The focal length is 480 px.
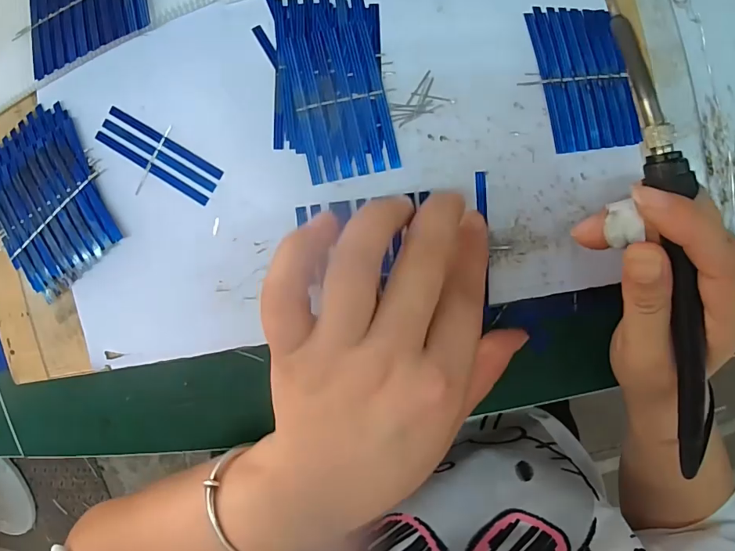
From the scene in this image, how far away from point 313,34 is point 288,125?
0.045 m

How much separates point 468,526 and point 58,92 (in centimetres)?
32.4

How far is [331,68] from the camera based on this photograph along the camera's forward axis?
19.8cm

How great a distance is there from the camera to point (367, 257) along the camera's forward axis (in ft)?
0.525

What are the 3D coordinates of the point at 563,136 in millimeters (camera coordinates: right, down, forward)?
(91, -65, 205)

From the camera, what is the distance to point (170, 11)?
0.188 meters

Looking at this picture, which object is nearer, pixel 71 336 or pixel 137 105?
pixel 137 105

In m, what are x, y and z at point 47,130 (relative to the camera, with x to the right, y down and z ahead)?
(-0.161, -0.079, 0.200)

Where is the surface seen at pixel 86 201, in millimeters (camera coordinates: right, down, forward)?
(-136, -39, 205)

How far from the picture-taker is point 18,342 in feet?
0.735

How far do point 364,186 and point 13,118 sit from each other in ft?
0.640

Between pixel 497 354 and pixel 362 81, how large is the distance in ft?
0.449

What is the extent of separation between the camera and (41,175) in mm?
202

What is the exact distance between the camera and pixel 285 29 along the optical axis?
0.641 ft

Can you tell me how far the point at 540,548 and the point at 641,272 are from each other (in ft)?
0.555

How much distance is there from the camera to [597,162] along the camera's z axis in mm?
207

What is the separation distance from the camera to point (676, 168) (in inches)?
5.69

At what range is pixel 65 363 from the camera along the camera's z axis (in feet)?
0.736

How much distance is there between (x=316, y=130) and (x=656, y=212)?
5.54 inches
